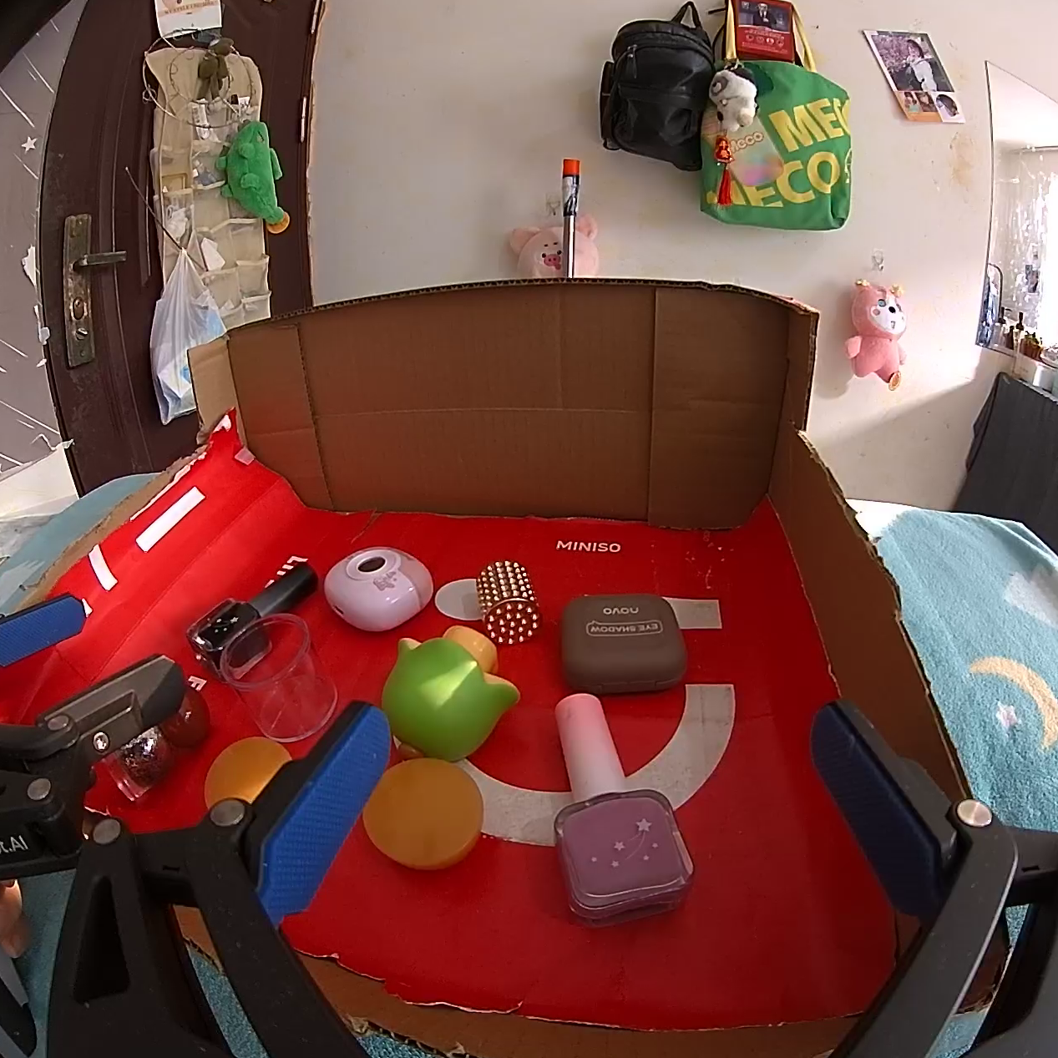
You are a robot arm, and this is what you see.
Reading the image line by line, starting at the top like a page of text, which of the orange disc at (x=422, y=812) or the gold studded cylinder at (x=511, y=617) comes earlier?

the gold studded cylinder

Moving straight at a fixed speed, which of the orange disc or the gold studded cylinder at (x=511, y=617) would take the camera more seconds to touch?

the gold studded cylinder

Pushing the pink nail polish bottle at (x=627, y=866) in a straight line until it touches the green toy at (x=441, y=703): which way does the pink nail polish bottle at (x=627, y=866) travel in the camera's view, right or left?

left

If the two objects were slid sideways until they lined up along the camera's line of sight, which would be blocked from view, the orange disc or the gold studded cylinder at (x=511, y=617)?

the gold studded cylinder

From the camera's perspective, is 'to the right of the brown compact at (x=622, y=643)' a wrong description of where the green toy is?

yes

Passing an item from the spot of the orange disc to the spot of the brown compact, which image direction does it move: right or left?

right

